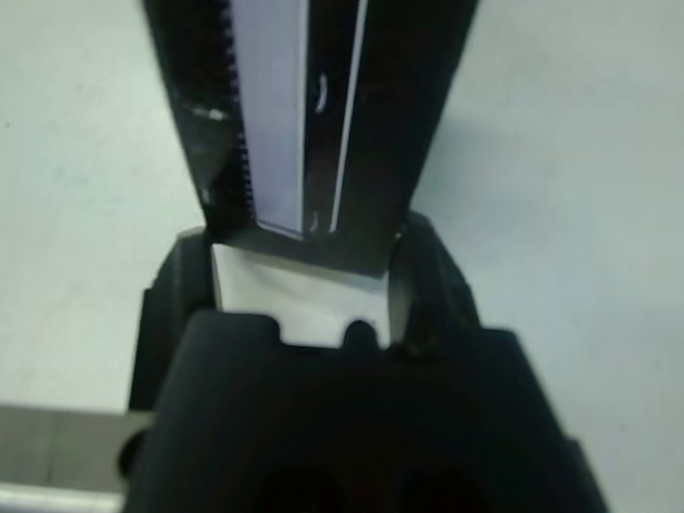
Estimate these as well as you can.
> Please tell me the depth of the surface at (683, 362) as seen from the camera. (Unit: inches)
about 5.7 inches
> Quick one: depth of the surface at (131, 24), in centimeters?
about 12.7 centimeters
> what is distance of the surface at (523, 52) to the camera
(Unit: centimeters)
about 14.0 centimeters
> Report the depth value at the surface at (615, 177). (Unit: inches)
about 5.6 inches
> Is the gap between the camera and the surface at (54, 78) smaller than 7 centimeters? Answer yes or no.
no
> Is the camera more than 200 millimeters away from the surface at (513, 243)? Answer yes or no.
no
